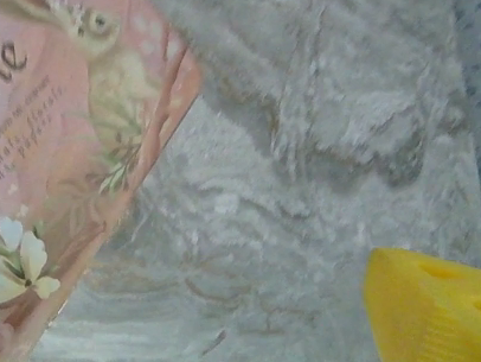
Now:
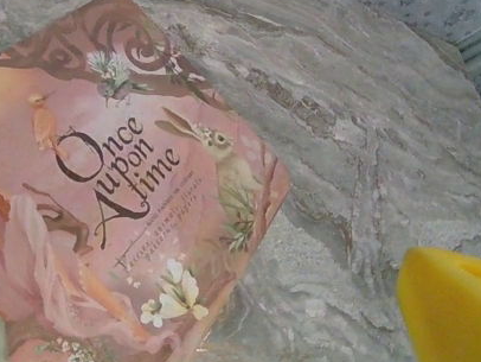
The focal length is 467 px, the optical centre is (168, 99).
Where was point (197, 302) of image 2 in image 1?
[43, 273]
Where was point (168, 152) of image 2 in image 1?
[7, 49]
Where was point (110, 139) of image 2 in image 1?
out of view
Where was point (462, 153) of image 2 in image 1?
[412, 15]
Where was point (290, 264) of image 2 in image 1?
[203, 157]
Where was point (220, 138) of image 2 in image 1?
[99, 22]
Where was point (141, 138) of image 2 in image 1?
out of view
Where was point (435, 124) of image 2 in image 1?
out of view
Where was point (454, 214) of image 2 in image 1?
[391, 85]
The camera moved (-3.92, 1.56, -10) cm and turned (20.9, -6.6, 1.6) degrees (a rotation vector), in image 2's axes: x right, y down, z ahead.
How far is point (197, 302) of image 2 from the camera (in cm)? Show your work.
In image 1: (43, 273)
Lens distortion: small
Without the rotation = (43, 273) rotated by (-20.9, 6.6, -1.6) degrees = (85, 505)
Parallax in y = 505 - 302 = 203 px
Pixels from centre = 505 - 99 = 406 px
Depth = (focal length · move down - pixels from centre · move ahead) / parallax = (467 · 1.56 - 406 · (-10)) / 203 = (728.52 - (-4060)) / 203 = 4788.52 / 203 = 23.6 cm
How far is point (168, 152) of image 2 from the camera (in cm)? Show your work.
In image 1: (7, 49)
Lens distortion: small
Without the rotation = (7, 49) rotated by (-20.9, 6.6, -1.6) degrees = (63, 225)
Parallax in x = 63 - 168 = -105 px
Pixels from centre = 63 - 168 = -105 px
Depth = (focal length · move right - pixels from centre · move ahead) / parallax = (467 · (-3.92) - (-105) · (-10)) / (-105) = (-1830.64 - 1050) / (-105) = -2880.64 / (-105) = 27.4 cm
